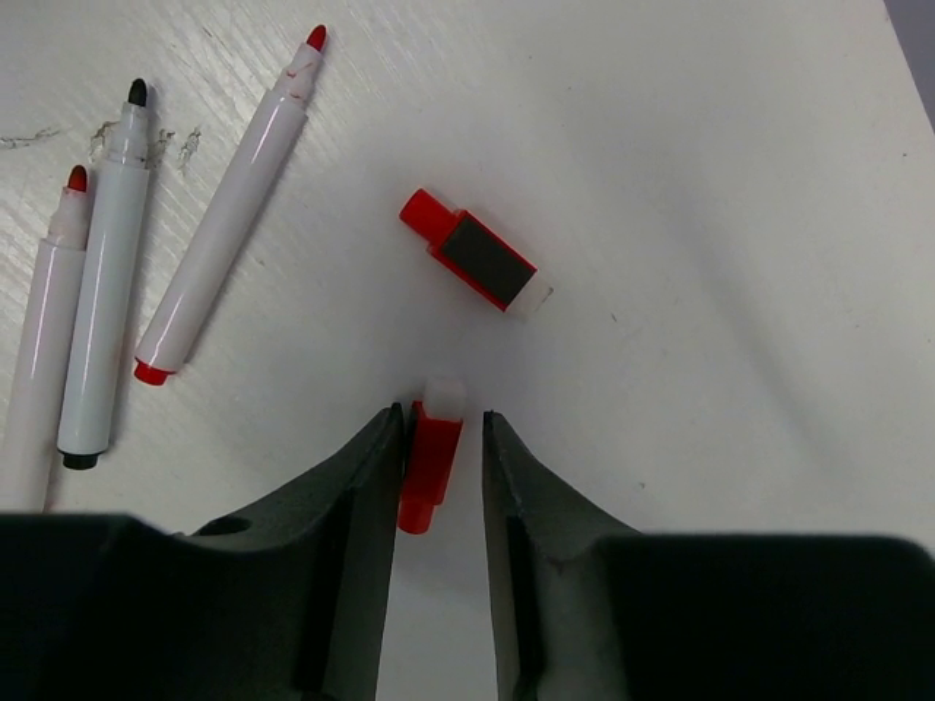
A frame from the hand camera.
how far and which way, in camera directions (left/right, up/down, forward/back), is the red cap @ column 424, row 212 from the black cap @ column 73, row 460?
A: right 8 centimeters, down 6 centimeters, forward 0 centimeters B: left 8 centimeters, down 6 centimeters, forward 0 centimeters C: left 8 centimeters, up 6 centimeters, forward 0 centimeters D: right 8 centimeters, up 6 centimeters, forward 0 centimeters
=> D
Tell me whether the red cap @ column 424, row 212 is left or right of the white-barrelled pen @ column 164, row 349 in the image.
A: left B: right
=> B
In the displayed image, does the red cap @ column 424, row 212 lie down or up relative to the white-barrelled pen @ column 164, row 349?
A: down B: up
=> B
